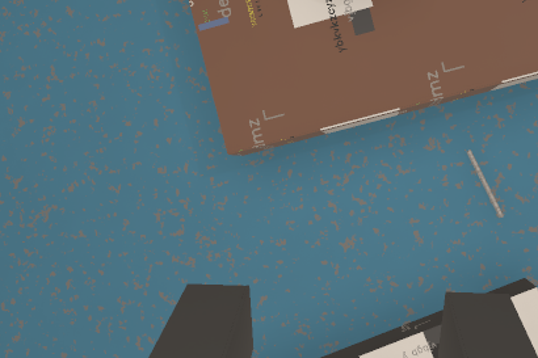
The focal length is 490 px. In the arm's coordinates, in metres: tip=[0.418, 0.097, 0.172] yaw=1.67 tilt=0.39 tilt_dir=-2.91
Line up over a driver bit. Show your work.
Driver bit: pixel (484, 184)
Going straight down, the gripper lands at: (366, 219)
Error right in the picture ≈ 0.075 m
Error up in the picture ≈ 0.026 m
Picture right, in the arm's axes = (cos(yaw), sin(yaw)) = (cos(1.67), sin(1.67)) = (-0.099, 0.995)
Picture up, in the arm's axes = (-sin(yaw), cos(yaw)) = (-0.995, -0.099)
Move = error right * picture right + error up * picture up = 0.075 * (-0.099, 0.995) + 0.026 * (-0.995, -0.099) = (-0.033, 0.072) m
Goal = tip + move = (0.418, 0.097) + (-0.033, 0.072) = (0.385, 0.169) m
Length of the move = sqrt((-0.033)^2 + 0.072^2) = 0.079 m
Lined up already (within 0.02 m)? 0.079 >= 0.02, so no
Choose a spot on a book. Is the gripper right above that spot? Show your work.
Book: pixel (438, 3)
Going straight down, the gripper lands at: (366, 219)
Error right in the picture ≈ 0.038 m
Error up in the picture ≈ 0.131 m
Picture right, in the arm's axes = (cos(yaw), sin(yaw)) = (cos(1.67), sin(1.67)) = (-0.099, 0.995)
Picture up, in the arm's axes = (-sin(yaw), cos(yaw)) = (-0.995, -0.099)
Move = error right * picture right + error up * picture up = 0.038 * (-0.099, 0.995) + 0.131 * (-0.995, -0.099) = (-0.134, 0.025) m
Goal = tip + move = (0.418, 0.097) + (-0.134, 0.025) = (0.284, 0.122) m
Length of the move = sqrt((-0.134)^2 + 0.025^2) = 0.136 m
Lined up (within 0.02 m)? 0.136 >= 0.02, so no
